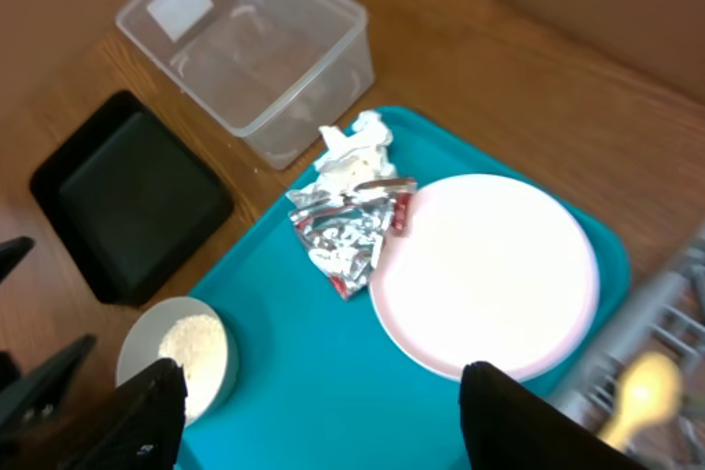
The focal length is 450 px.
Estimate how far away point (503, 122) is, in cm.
46.5
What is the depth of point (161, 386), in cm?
8.3
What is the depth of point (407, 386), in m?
0.39
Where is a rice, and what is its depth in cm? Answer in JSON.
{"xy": [194, 343], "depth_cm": 45.7}
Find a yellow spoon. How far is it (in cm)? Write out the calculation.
Position in the image: (649, 386)
Edges: (634, 435), (662, 355)
Span in the image = sqrt((662 - 634)^2 + (435 - 355)^2) = 85 px
True span ≈ 5.7 cm
Distance from the camera = focal length * true span / span in the image = 450 * 5.7 / 85 = 30.2 cm
